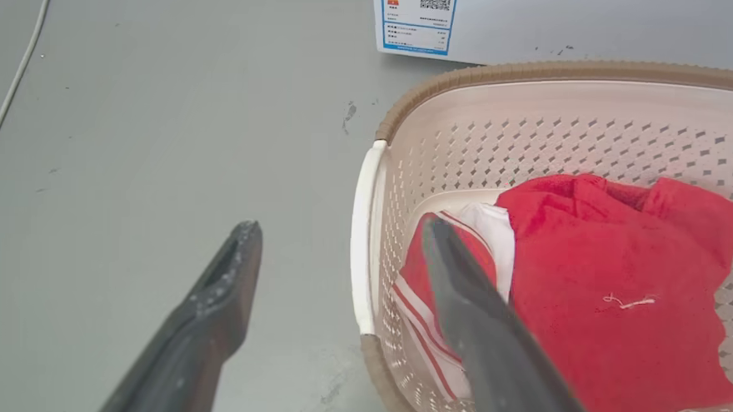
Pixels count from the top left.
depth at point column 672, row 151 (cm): 33
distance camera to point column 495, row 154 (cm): 35
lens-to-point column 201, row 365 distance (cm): 7
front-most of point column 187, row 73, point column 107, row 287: point column 107, row 287
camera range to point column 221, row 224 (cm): 39
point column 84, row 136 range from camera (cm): 44
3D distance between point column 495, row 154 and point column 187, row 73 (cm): 36
